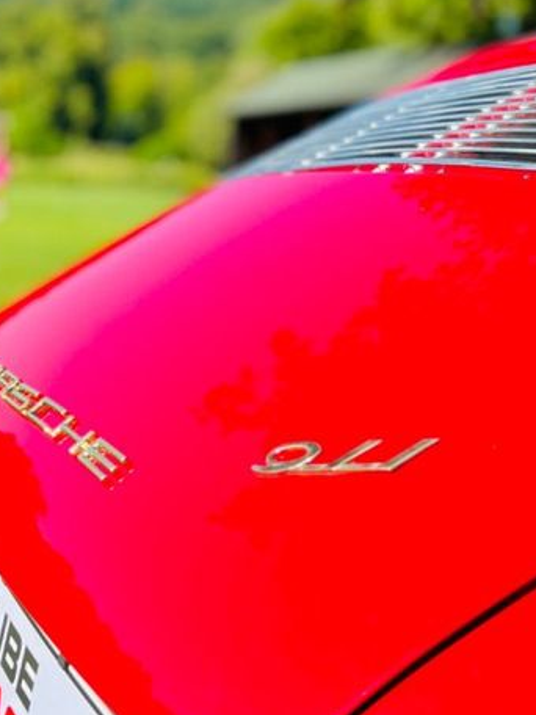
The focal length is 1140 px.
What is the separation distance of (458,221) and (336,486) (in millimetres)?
515

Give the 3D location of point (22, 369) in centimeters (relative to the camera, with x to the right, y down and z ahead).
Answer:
(-35, 2, 161)

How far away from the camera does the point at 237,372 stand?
52.3 inches

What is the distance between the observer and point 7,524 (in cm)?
132

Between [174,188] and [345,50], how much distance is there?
2129 cm

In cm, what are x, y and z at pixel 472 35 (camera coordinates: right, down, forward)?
(638, -1004, 3516)

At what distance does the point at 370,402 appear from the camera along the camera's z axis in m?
1.17

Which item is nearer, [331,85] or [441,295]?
[441,295]

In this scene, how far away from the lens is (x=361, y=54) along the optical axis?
140ft

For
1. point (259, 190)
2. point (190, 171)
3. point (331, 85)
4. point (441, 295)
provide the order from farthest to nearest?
point (190, 171) → point (331, 85) → point (259, 190) → point (441, 295)

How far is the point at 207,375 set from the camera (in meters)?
1.34

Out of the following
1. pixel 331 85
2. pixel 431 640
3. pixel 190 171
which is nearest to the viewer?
pixel 431 640

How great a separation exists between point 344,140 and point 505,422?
3.57 ft

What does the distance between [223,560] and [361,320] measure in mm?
381

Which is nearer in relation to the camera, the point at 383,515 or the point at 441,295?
the point at 383,515

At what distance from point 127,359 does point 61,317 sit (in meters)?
0.31

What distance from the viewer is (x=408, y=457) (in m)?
1.07

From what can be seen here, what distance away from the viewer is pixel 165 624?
1040mm

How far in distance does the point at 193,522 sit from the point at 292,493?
0.11 meters

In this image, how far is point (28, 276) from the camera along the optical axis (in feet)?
32.1

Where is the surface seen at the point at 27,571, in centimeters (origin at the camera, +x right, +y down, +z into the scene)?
(-26, 23, 123)

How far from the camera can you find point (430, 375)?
1.17 meters

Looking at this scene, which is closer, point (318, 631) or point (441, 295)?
point (318, 631)
